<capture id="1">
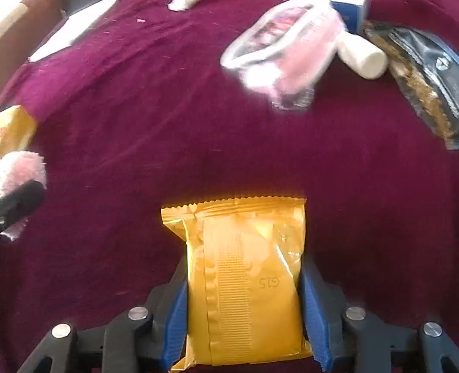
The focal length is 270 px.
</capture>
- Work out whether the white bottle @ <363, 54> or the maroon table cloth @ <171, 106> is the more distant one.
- The maroon table cloth.
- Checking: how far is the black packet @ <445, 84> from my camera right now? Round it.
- About 11 centimetres.
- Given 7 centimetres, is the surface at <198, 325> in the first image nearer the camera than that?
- No.
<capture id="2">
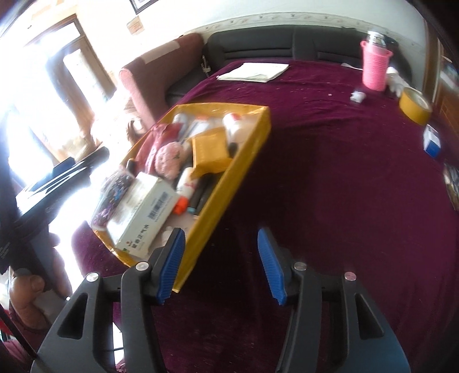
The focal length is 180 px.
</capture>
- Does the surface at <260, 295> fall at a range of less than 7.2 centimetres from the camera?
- No.
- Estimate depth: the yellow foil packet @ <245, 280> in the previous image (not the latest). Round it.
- About 10 centimetres.
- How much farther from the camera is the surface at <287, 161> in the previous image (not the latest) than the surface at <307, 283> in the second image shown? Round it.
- 9 centimetres.
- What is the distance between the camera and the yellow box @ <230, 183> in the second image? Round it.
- About 22 centimetres.
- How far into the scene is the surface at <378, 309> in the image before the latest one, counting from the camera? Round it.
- About 11 centimetres.
